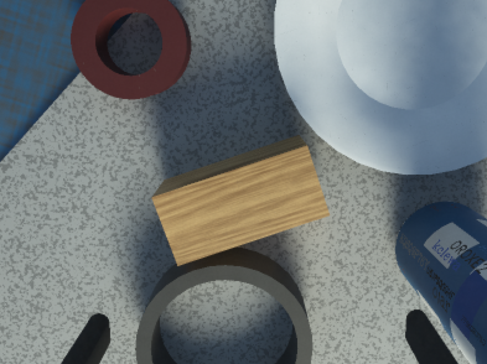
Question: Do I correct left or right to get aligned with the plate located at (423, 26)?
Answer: Right.

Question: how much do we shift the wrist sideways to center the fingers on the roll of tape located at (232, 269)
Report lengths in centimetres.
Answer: 1.3 cm left.

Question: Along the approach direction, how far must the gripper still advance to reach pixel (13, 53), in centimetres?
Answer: 12.7 cm.

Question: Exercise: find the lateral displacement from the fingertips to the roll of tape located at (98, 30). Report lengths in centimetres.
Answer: 7.6 cm left.

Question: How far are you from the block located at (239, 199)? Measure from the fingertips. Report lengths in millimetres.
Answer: 94 mm.

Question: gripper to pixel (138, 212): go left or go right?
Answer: Left.

